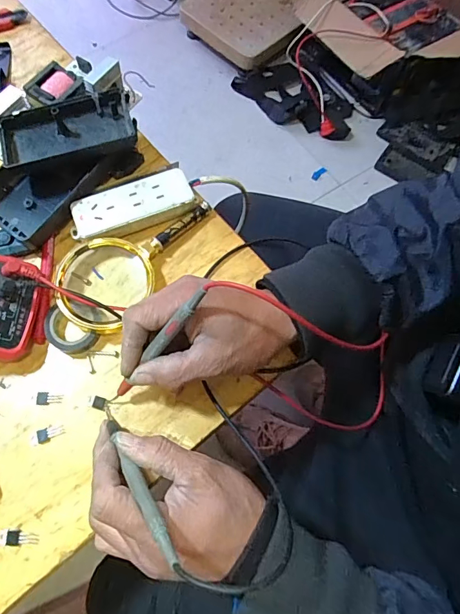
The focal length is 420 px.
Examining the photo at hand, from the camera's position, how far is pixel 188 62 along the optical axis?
3.813ft

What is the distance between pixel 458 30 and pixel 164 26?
2.612ft

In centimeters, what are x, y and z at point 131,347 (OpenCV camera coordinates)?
(-7.6, 2.9, 32.3)

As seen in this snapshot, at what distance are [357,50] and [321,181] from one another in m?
0.317

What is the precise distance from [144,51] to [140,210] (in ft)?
3.392

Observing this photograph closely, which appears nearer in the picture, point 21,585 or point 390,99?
point 21,585

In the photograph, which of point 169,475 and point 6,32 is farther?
point 6,32

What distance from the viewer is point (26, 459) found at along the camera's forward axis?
351mm

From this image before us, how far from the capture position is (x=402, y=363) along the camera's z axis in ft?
1.461

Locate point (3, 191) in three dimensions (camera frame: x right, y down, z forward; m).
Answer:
(-0.234, -0.119, 0.396)

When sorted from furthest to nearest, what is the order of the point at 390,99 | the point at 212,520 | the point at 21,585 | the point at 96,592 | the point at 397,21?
the point at 390,99
the point at 397,21
the point at 96,592
the point at 21,585
the point at 212,520

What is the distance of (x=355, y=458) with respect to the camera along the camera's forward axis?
0.495 metres

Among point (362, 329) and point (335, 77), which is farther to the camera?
point (335, 77)

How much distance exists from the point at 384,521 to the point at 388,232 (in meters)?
0.287

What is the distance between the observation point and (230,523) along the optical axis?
0.305 meters

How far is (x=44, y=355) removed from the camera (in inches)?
14.70

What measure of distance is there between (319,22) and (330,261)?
3.090 ft

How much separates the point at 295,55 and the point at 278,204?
691mm

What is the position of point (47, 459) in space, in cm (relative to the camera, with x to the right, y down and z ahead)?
(-15.1, 12.2, 35.3)

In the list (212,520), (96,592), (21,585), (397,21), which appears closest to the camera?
(212,520)

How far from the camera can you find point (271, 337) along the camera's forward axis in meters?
0.337

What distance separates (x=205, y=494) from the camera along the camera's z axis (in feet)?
0.997

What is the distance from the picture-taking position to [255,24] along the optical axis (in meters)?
1.103
